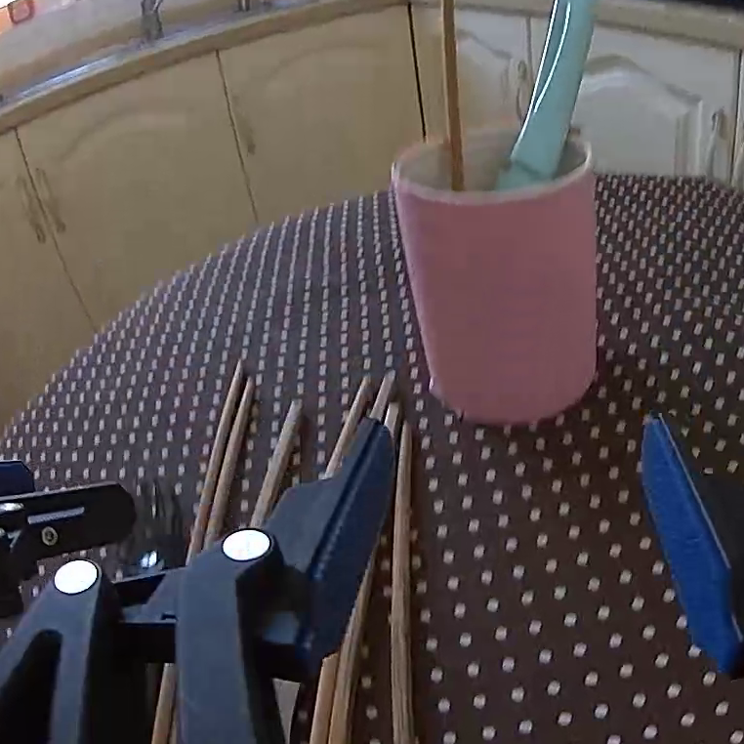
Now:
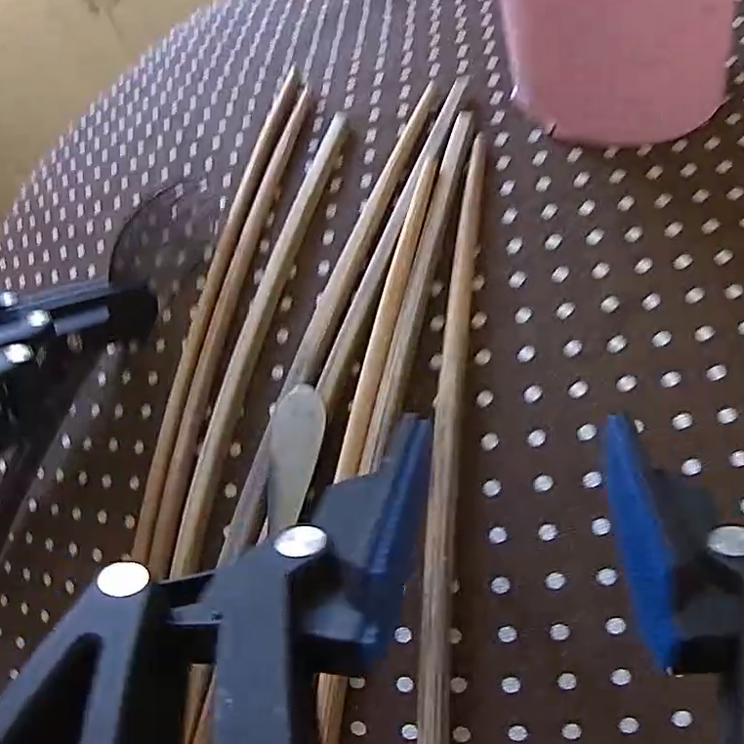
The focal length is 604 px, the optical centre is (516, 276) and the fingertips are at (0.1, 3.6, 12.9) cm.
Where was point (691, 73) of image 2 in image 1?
[563, 366]
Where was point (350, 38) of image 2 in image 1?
[295, 329]
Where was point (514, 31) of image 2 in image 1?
[427, 339]
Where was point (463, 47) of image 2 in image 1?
[388, 342]
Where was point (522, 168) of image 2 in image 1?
[441, 446]
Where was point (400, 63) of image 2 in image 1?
[339, 356]
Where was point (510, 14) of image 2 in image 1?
[424, 327]
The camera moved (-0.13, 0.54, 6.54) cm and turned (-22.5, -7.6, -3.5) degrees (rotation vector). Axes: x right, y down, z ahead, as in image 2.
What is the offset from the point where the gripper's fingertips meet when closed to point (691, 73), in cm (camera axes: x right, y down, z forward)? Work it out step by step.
Match in image 1: (563, 366)
Lens distortion: too large to triangulate
Depth by eye: about 17.5 cm
Right of the camera: about 5.5 cm
Down from the camera: about -6.3 cm
Offset = (right, down, depth) - fingertips = (5.5, -6.3, 17.5) - (0.1, 3.6, 12.9) = (5.4, -9.9, 4.6) cm
If I closed now, would that point be between the fingertips? no
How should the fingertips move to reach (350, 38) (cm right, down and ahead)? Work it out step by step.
Match in image 1: (295, 329)
Lens distortion: too large to triangulate
Depth by eye: about 25.8 cm
Right of the camera: about -7.7 cm
Down from the camera: about -11.1 cm
Offset = (right, down, depth) - fingertips = (-7.7, -11.1, 25.8) - (0.1, 3.6, 12.9) = (-7.8, -14.7, 12.9) cm
If I closed now, would that point be between the fingertips? no
